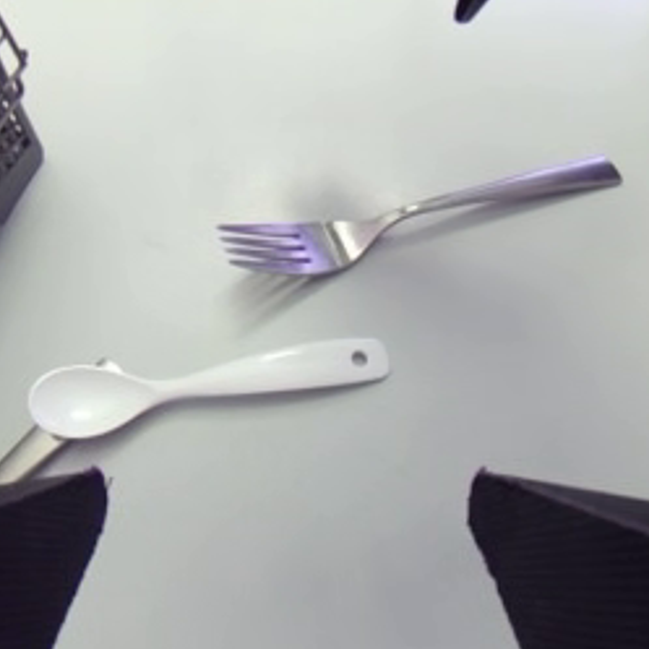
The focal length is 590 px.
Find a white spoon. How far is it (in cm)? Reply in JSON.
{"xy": [89, 400], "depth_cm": 20.4}
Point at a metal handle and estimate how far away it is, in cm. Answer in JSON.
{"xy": [587, 173], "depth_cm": 25.3}
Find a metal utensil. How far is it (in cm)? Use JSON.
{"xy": [316, 248], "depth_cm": 23.4}
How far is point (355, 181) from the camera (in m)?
0.253
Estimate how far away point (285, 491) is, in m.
0.200
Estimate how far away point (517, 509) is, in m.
0.086
